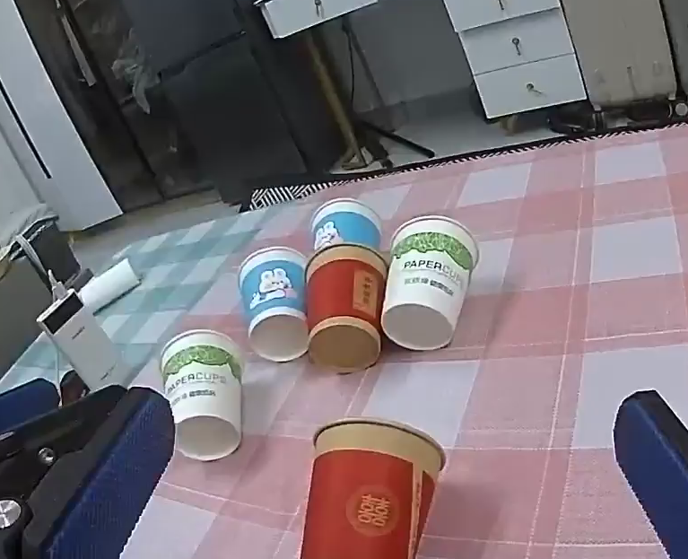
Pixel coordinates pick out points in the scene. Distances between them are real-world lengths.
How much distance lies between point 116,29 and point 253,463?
2.422m

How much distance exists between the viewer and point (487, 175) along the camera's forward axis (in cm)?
60.1

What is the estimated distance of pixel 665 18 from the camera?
1291mm

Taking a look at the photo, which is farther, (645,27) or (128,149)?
(128,149)

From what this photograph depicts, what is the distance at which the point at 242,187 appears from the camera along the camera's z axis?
2.303 m

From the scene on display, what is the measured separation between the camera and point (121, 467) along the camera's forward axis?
3.67 inches

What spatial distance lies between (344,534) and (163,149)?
2573 millimetres

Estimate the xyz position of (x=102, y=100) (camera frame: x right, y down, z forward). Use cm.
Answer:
(-122.1, -86.4, 245.8)

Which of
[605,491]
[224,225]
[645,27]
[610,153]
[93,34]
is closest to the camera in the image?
[605,491]

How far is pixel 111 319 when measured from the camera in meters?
0.954

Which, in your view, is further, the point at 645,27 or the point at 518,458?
the point at 645,27

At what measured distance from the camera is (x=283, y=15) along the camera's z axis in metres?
1.741

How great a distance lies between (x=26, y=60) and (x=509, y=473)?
309.9 centimetres

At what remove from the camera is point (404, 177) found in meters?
0.694

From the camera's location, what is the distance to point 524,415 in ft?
1.052

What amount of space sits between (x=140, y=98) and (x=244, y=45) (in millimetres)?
773

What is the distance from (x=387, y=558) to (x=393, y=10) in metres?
2.218

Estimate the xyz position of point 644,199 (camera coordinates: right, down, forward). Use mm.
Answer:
(268, -69, 437)

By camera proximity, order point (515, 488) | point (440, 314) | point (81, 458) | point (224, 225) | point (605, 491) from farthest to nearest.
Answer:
point (224, 225) > point (440, 314) > point (515, 488) > point (605, 491) > point (81, 458)

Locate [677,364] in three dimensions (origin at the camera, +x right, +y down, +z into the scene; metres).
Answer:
(0.203, 0.055, 0.291)

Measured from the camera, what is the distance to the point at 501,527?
26.5 centimetres

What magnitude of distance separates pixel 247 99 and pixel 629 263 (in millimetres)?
1864
